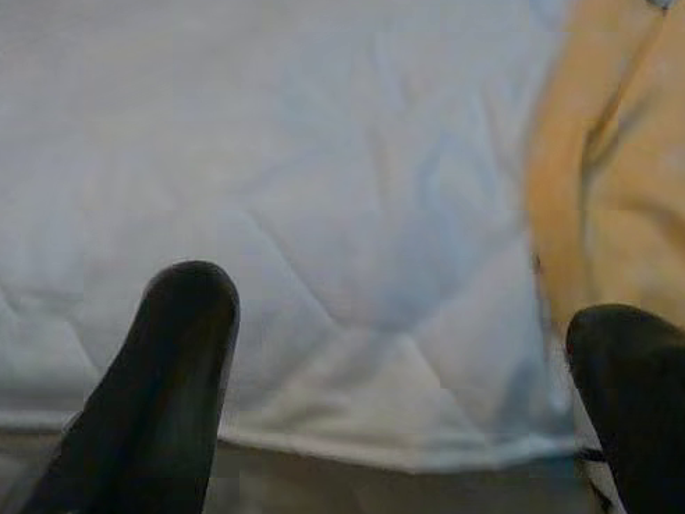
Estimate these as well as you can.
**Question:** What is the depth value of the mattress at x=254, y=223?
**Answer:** 284 millimeters

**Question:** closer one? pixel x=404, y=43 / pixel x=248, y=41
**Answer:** pixel x=404, y=43

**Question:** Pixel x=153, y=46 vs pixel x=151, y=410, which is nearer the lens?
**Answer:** pixel x=151, y=410

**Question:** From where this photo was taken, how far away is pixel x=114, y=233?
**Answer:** 309 millimeters

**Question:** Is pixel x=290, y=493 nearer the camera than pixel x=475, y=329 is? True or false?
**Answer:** false

